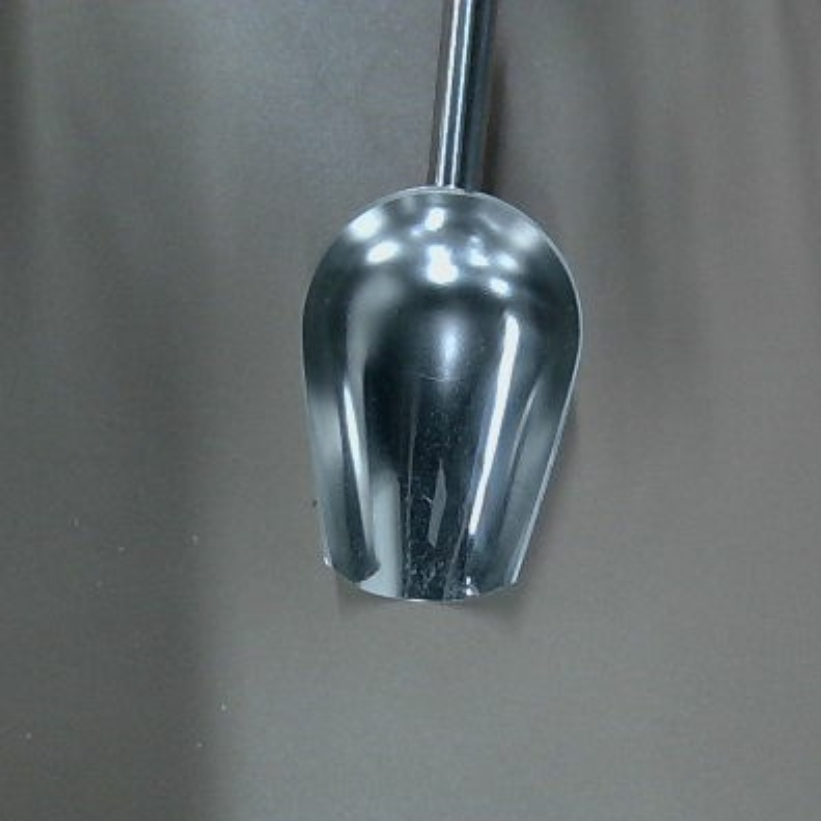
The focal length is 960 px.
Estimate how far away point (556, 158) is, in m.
0.372
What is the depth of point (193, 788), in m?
0.355
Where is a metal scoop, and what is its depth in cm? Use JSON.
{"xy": [440, 309], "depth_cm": 32.7}
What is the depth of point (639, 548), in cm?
37.3
